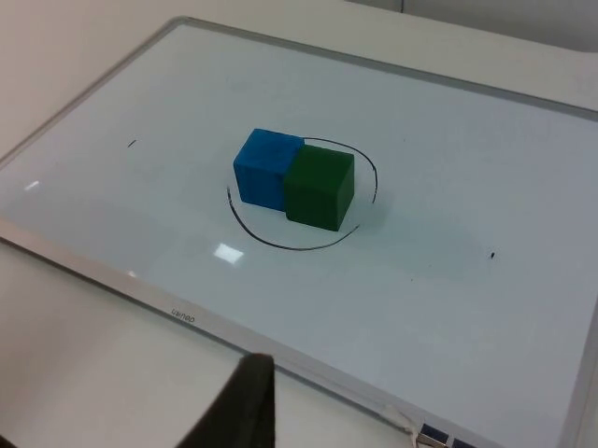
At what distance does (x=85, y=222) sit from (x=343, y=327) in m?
0.260

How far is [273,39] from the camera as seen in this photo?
70.6 cm

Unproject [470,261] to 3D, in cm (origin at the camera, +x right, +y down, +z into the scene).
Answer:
(14.1, 1.8, 46.8)

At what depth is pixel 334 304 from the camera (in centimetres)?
44.9

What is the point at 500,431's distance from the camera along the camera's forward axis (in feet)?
1.235

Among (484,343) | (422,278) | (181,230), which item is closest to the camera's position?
(484,343)

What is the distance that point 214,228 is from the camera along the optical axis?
20.08 inches

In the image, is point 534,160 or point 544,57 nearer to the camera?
point 534,160

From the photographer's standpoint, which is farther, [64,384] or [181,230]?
[181,230]

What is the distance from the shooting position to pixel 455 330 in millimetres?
428

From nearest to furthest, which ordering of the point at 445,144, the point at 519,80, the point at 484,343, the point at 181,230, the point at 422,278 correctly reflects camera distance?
the point at 484,343
the point at 422,278
the point at 181,230
the point at 445,144
the point at 519,80

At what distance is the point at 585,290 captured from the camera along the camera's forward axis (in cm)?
44.4

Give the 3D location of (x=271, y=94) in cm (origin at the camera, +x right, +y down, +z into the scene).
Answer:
(-3.0, -16.2, 63.3)

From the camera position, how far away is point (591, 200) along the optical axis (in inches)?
19.86

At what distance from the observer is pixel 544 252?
47.1 cm

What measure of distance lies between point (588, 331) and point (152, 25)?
0.631 m

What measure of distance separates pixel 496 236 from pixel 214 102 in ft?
1.098

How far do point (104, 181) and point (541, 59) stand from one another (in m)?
0.497

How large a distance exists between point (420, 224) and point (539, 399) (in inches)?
6.81

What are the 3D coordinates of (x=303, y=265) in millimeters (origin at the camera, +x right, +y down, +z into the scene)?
(4, 21, 476)

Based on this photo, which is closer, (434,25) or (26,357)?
(26,357)

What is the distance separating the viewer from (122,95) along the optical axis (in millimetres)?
652

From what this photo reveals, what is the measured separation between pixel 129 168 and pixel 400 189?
267 mm
